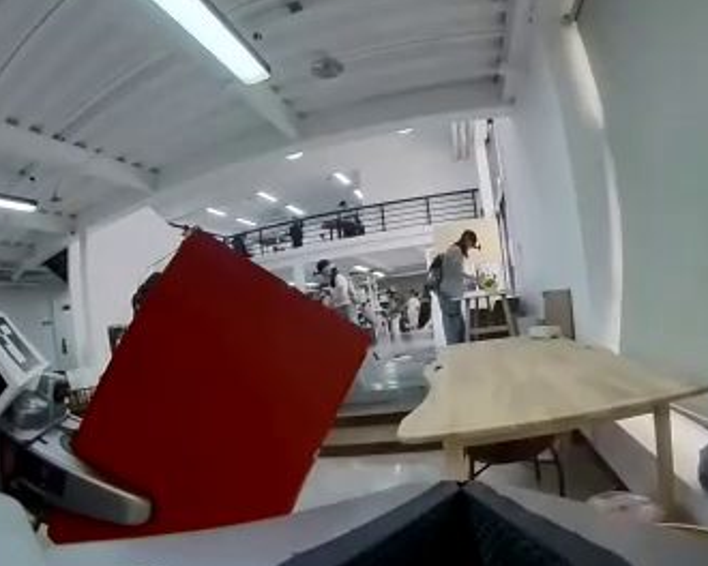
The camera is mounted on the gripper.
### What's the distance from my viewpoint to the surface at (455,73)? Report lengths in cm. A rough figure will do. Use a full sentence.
From the lens, the surface at (455,73) is about 245 centimeters away.

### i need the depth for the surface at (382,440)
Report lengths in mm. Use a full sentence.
In this image, the depth of the surface at (382,440) is roughly 2192 millimeters.

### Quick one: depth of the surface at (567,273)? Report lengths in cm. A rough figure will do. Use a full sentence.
The surface at (567,273) appears at a camera distance of 163 centimeters.

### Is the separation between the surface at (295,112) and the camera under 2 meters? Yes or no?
No

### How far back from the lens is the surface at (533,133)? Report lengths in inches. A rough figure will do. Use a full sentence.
The distance from the camera to the surface at (533,133) is 78 inches.

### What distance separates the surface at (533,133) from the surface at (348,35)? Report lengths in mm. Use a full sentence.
As the crow flies, the surface at (533,133) to the surface at (348,35) is 1446 millimeters.

